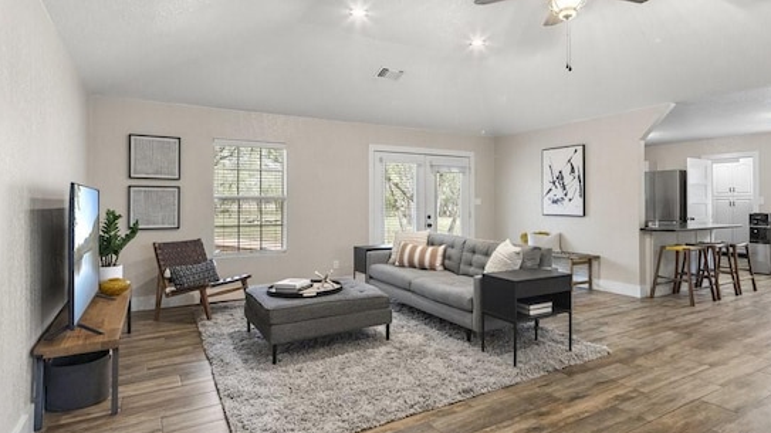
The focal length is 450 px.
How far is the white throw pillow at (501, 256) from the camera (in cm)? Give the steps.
Opposite edges: (487, 260), (522, 260)
Actual span ≈ 30.0 cm
Span in the image = 522 - 487 = 35 px
Distance from the camera = focal length * actual span / span in the image = 450 * 30.0 / 35 = 385.7 cm
